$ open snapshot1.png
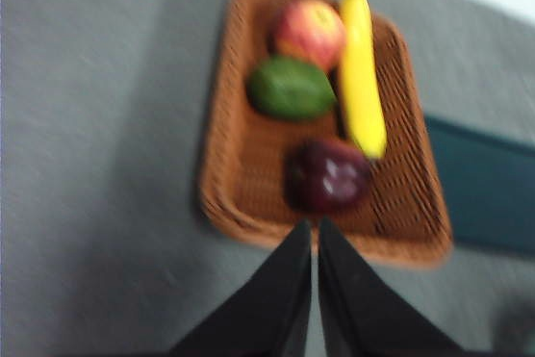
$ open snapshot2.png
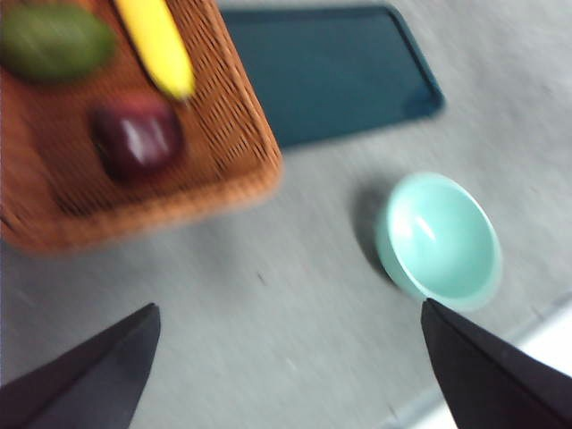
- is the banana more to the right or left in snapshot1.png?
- Right
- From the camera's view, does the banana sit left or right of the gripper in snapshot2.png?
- Left
